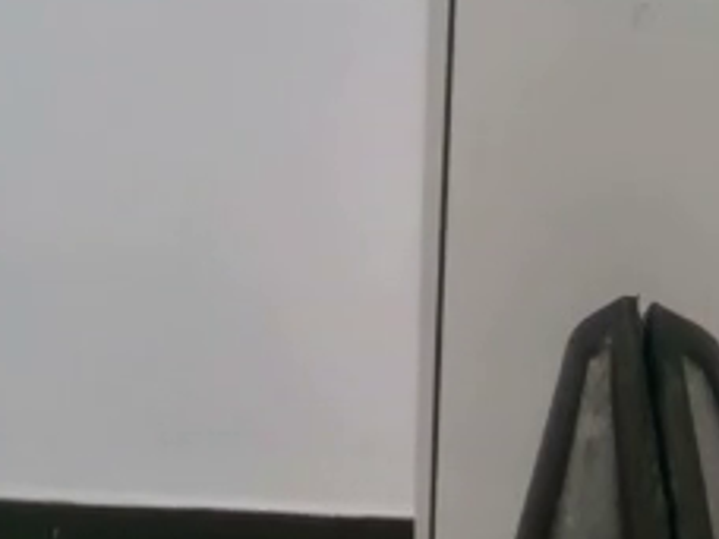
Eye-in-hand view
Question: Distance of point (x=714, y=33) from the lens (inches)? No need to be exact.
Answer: Approximately 21 inches.

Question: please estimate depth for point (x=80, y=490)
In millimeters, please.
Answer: Its depth is about 1223 millimeters.

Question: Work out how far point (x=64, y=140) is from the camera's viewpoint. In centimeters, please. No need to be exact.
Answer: Point (x=64, y=140) sits about 98 centimeters away.

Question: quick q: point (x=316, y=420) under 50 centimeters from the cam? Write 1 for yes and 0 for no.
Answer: 0

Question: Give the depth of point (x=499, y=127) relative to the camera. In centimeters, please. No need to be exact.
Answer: About 57 centimeters from the camera.

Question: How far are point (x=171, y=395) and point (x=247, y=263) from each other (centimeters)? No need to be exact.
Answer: Close to 19 centimeters.

